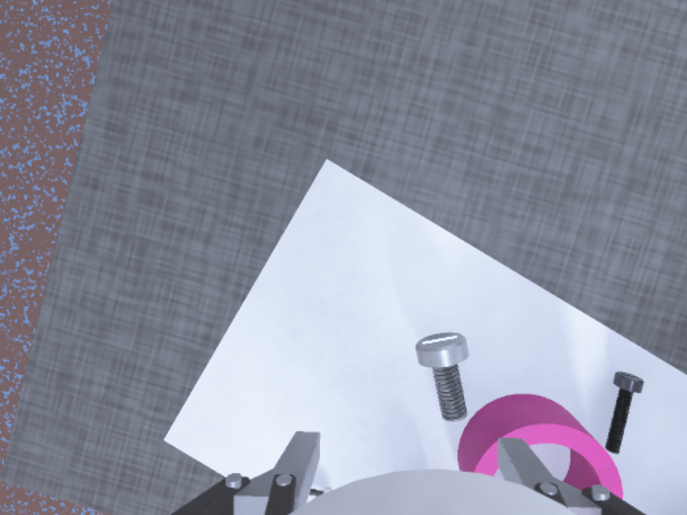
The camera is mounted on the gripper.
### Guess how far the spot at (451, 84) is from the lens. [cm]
It's 29.2 cm away.

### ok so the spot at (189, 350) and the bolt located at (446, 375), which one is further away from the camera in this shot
The farther one is the spot at (189, 350).

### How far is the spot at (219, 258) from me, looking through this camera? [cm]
About 32.5 cm.

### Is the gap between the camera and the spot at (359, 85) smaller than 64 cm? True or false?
true

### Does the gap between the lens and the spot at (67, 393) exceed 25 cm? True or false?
true

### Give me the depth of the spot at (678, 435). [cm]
29.1 cm.

